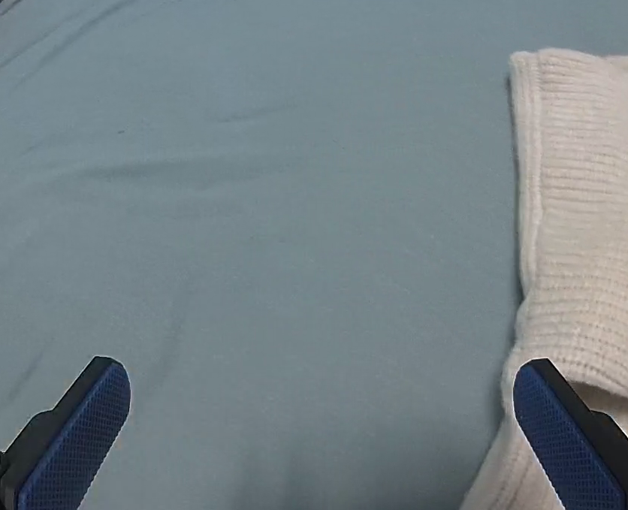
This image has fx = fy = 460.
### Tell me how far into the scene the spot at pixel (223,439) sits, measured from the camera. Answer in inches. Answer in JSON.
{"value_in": 10.2}

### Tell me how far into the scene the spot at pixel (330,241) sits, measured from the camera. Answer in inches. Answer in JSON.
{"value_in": 11.9}

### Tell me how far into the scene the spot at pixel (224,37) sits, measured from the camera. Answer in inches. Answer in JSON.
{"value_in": 16.1}

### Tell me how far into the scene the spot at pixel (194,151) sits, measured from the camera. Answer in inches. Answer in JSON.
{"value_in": 13.9}

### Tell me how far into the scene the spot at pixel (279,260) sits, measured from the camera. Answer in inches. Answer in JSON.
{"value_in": 11.9}

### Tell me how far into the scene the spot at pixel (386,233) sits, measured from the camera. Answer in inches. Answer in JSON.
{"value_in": 11.7}

